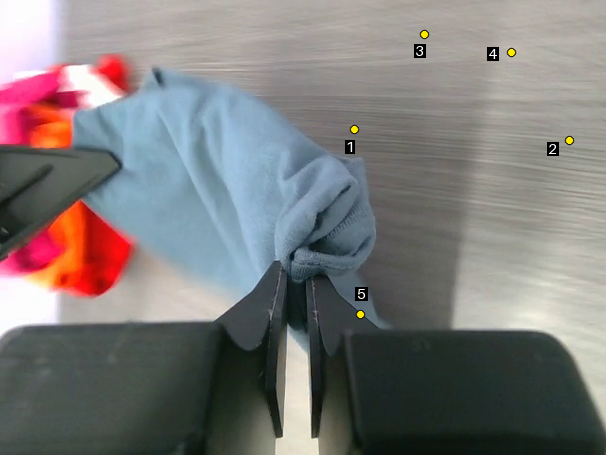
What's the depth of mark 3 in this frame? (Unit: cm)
24.9 centimeters.
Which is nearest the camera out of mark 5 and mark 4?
Mark 5.
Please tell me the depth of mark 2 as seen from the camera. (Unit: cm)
20.8 centimeters.
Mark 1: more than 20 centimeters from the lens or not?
Yes.
